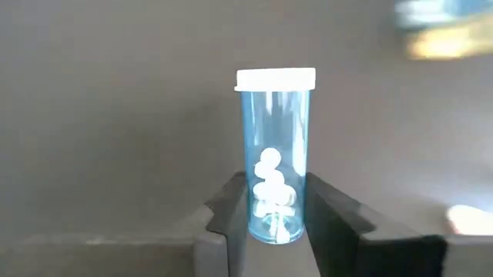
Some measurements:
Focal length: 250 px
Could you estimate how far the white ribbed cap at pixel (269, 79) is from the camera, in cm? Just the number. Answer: 7.8
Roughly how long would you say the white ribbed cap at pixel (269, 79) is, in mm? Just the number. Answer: 26
